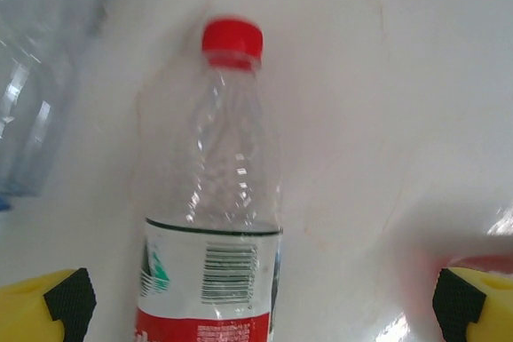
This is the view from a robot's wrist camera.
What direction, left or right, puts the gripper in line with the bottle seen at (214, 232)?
left
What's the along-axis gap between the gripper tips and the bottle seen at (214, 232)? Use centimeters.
4.9 centimeters
